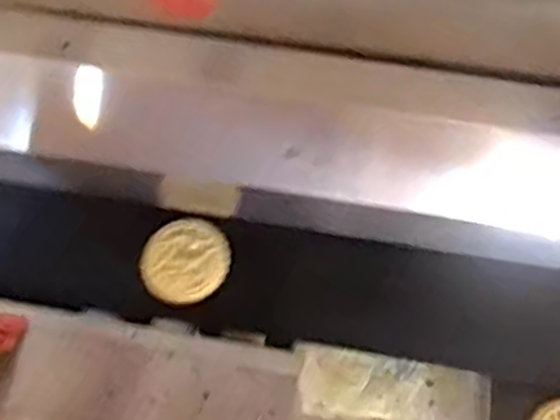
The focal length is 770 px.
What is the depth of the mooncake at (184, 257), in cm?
67.6
